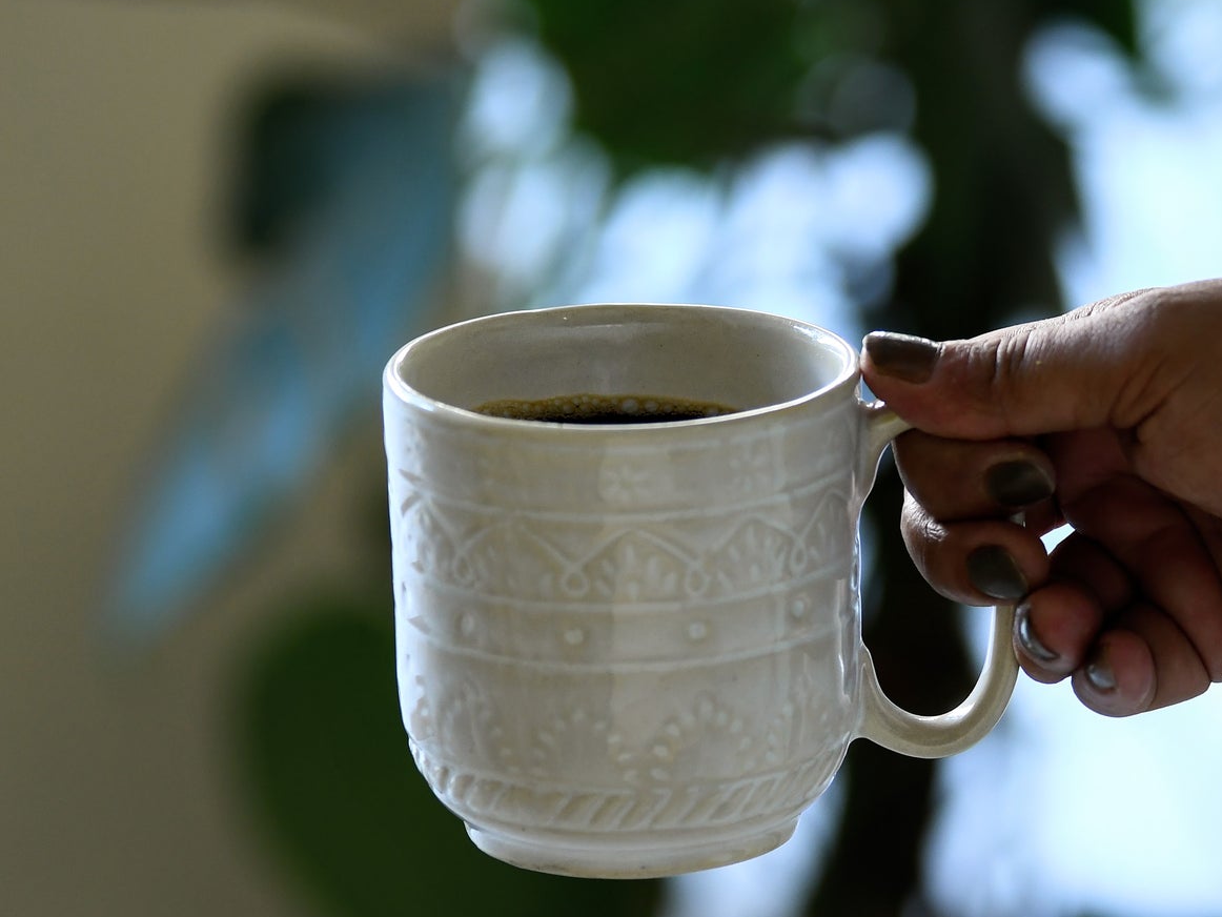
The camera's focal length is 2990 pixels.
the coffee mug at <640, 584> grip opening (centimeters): 8.4
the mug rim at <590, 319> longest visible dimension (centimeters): 8.2
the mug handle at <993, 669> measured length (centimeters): 6.9
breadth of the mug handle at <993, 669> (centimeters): 2.9
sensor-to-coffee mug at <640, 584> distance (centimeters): 50.8
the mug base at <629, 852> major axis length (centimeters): 5.6
